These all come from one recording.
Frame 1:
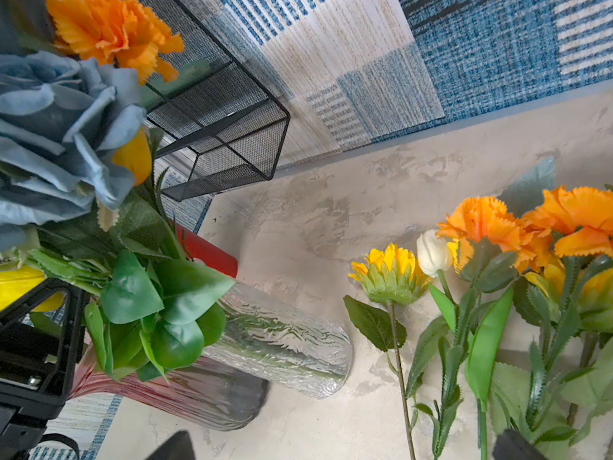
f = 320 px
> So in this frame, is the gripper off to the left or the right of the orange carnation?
left
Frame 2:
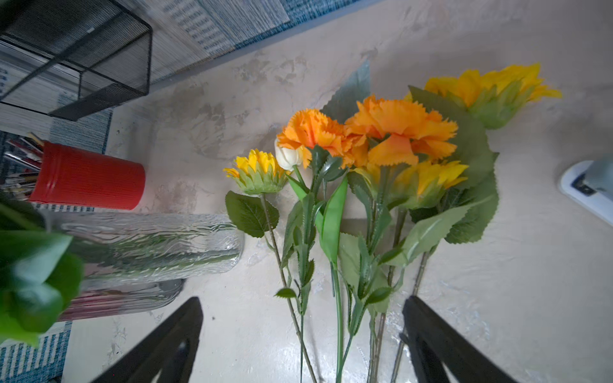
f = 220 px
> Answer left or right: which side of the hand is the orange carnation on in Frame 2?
right
